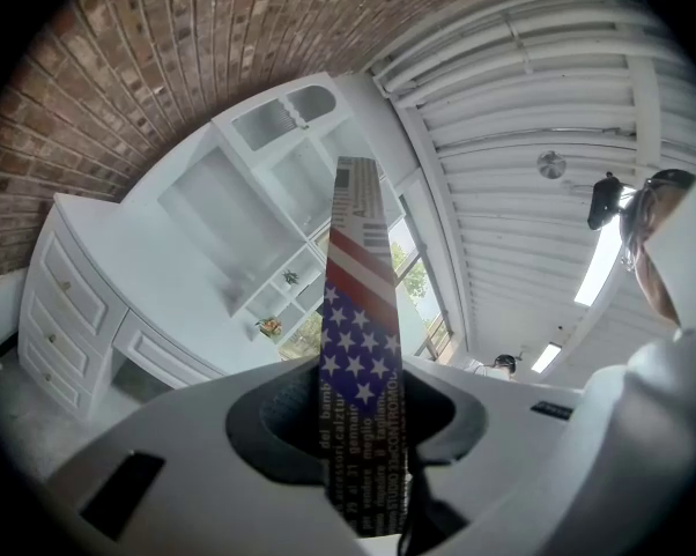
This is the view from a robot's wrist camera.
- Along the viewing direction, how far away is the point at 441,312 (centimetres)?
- Around 327.1 centimetres.
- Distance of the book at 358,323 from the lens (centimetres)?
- Around 9.6 centimetres.
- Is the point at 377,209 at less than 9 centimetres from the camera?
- No.
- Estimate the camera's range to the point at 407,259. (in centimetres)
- Around 228.4 centimetres.
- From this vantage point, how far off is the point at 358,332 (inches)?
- Around 3.7 inches.
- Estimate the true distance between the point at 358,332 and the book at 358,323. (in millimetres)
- Around 5 millimetres.
